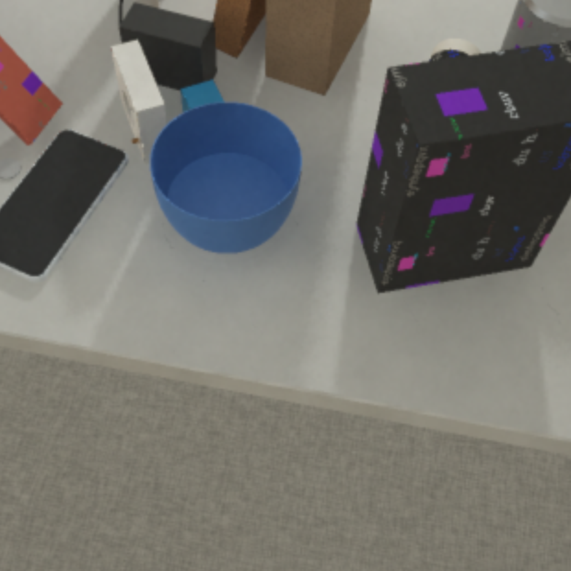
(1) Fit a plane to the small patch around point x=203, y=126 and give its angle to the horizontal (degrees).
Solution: about 85 deg
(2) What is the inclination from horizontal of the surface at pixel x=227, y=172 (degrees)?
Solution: about 0 deg
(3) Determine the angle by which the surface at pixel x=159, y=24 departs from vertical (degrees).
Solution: about 89 deg
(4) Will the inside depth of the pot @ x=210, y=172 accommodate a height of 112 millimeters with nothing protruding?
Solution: nope
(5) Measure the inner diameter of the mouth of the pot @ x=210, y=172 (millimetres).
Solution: about 122 millimeters
